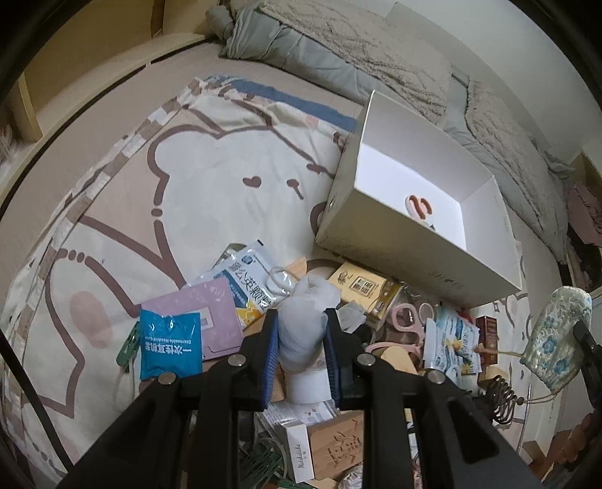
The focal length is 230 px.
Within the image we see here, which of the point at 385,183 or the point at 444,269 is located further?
the point at 385,183

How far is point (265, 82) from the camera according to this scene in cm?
44.2

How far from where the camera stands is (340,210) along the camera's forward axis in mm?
218

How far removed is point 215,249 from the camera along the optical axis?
238 mm

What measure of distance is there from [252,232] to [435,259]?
0.705 ft

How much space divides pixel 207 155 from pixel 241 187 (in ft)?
0.242

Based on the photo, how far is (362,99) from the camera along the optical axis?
1.750 feet

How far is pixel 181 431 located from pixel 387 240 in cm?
23.6

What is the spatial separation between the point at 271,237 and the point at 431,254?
7.29 inches

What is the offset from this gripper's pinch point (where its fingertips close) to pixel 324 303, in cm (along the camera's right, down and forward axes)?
(1.6, -0.7, 0.9)

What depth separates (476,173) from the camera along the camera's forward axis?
0.347m

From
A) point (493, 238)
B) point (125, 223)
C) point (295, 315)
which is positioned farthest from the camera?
point (493, 238)

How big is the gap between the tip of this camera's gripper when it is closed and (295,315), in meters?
0.021

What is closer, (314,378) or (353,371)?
(353,371)

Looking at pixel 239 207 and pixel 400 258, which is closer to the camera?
pixel 400 258

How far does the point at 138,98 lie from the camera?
0.297m

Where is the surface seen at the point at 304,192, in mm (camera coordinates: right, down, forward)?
(9, -93, 318)

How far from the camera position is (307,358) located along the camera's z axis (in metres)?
0.114

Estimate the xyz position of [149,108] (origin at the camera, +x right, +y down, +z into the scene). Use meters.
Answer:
(-0.278, -0.277, 0.294)

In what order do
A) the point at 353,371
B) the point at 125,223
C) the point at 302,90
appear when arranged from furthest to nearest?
the point at 302,90 → the point at 125,223 → the point at 353,371

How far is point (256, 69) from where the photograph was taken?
1.532 ft

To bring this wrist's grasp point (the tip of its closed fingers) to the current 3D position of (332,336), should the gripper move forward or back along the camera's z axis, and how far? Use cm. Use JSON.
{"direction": "back", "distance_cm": 3.6}

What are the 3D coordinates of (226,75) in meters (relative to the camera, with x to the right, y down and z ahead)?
(-0.173, -0.437, 0.406)

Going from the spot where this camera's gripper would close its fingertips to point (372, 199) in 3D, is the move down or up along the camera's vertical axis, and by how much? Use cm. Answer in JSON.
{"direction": "up", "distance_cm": 8.6}

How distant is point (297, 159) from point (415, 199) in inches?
8.64

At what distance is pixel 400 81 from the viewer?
496mm

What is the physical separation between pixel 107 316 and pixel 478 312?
21.36 inches
